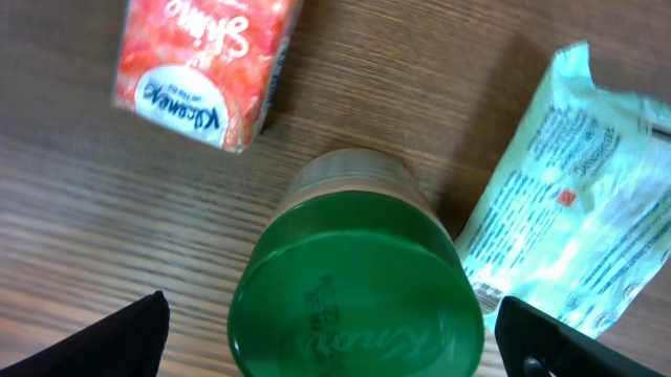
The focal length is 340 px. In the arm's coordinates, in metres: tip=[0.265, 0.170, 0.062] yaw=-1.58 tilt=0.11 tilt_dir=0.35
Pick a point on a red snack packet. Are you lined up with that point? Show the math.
Red snack packet: pixel (203, 46)
Where the gripper would land: (331, 312)
Offset right in the picture ≈ -0.047 m
Offset up in the picture ≈ 0.072 m
Picture right, in the arm's axes = (cos(yaw), sin(yaw)) = (cos(-1.58), sin(-1.58)) = (-0.009, -1.000)
Picture up, in the arm's axes = (-sin(yaw), cos(yaw)) = (1.000, -0.009)
Move = offset right × picture right + offset up × picture up = -0.047 × (-0.009, -1.000) + 0.072 × (1.000, -0.009) = (0.072, 0.046) m
Goal = tip + move = (0.265, 0.170) + (0.072, 0.046) = (0.337, 0.216) m
Distance to move = √(0.072² + 0.046²) = 0.085 m
Lined up (within 0.02 m)? 0.085 ≥ 0.02, so no
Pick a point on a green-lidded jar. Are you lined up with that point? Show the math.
Green-lidded jar: pixel (354, 304)
Where the gripper would land: (331, 312)
Offset right in the picture ≈ 0.006 m
Offset up in the picture ≈ 0.011 m
Picture right, in the arm's axes = (cos(yaw), sin(yaw)) = (cos(-1.58), sin(-1.58)) = (-0.009, -1.000)
Picture up, in the arm's axes = (-sin(yaw), cos(yaw)) = (1.000, -0.009)
Move = offset right × picture right + offset up × picture up = 0.006 × (-0.009, -1.000) + 0.011 × (1.000, -0.009) = (0.011, -0.006) m
Goal = tip + move = (0.265, 0.170) + (0.011, -0.006) = (0.276, 0.164) m
Distance to move = √(0.011² + (-0.006)²) = 0.013 m
Lined up (within 0.02 m)? 0.013 < 0.02, so yes
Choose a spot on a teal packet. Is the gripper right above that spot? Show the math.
Teal packet: pixel (564, 239)
Where the gripper would land: (331, 312)
Offset right in the picture ≈ 0.091 m
Offset up in the picture ≈ 0.001 m
Picture right, in the arm's axes = (cos(yaw), sin(yaw)) = (cos(-1.58), sin(-1.58)) = (-0.009, -1.000)
Picture up, in the arm's axes = (-sin(yaw), cos(yaw)) = (1.000, -0.009)
Move = offset right × picture right + offset up × picture up = 0.091 × (-0.009, -1.000) + 0.001 × (1.000, -0.009) = (0.000, -0.091) m
Goal = tip + move = (0.265, 0.170) + (0.000, -0.091) = (0.265, 0.079) m
Distance to move = √(0.000² + (-0.091)²) = 0.091 m
Lined up (within 0.02 m)? 0.091 ≥ 0.02, so no
